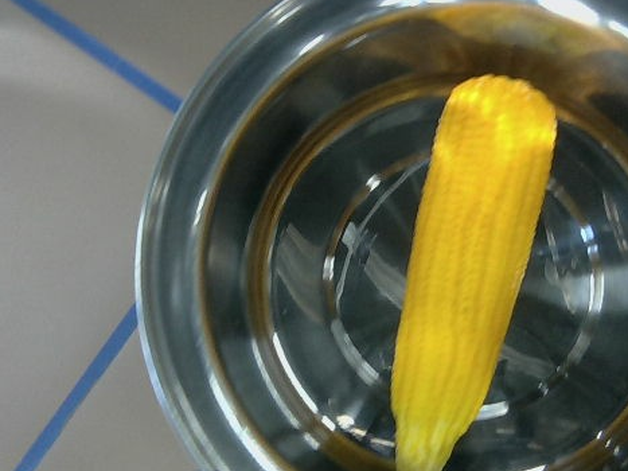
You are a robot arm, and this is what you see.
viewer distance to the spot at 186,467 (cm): 33.9
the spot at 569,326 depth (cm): 28.5
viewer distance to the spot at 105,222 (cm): 36.8
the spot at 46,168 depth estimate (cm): 38.0
